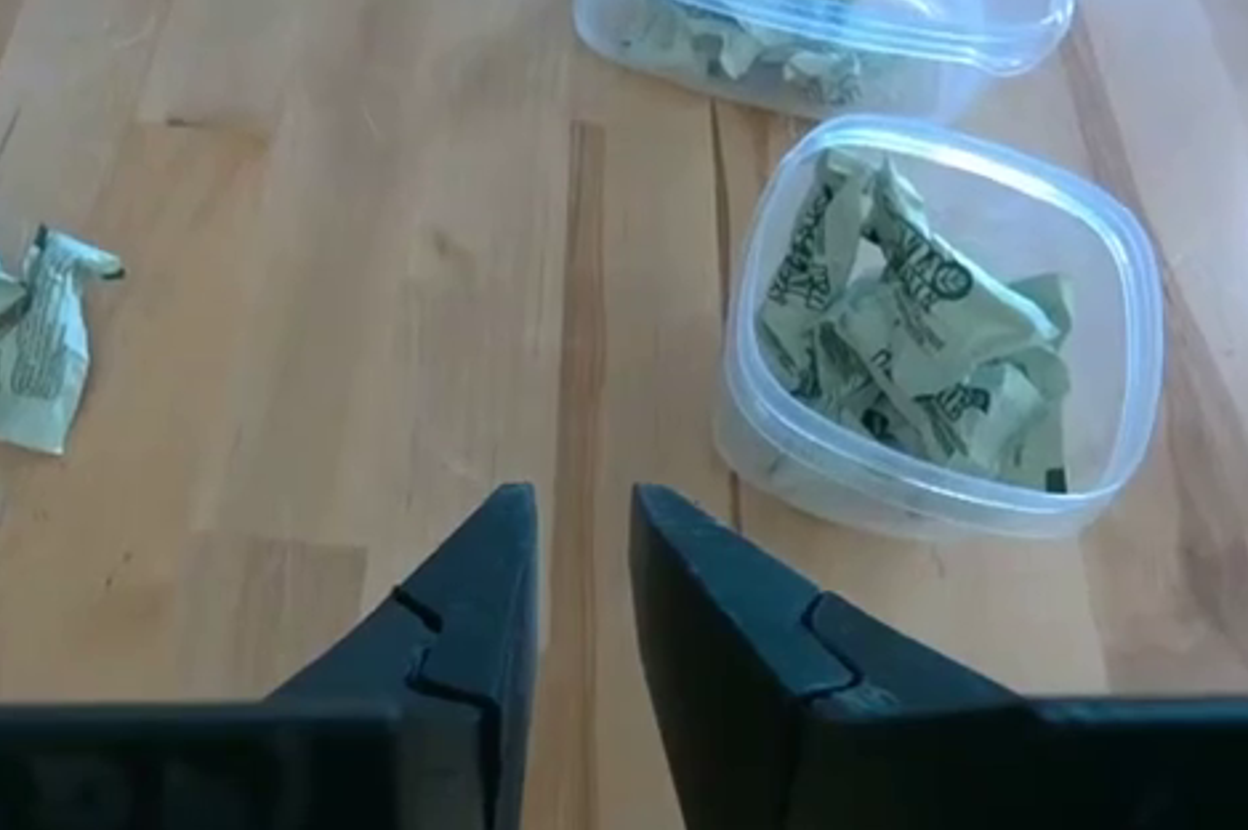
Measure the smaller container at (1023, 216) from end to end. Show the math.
Real span ≈ 8.5 cm
Edges: (740, 280), (1156, 403)
Span in the image = sqrt((1156 - 740)^2 + (403 - 280)^2) = 434 px
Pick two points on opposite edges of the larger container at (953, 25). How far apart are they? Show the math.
Real span ≈ 13.6 cm
Edges: (576, 14), (1071, 14)
Span in the image = 1071 - 576 = 495 px
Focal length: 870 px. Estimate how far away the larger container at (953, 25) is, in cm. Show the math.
Distance = focal length * real span / span in the image = 870 * 13.6 / 495 = 23.9 cm
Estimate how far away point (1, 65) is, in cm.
26.3
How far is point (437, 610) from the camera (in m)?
0.072
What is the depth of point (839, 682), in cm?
6.2
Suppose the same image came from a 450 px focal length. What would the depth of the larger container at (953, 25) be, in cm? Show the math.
Distance = focal length * real span / span in the image = 450 * 13.6 / 495 = 12.4 cm
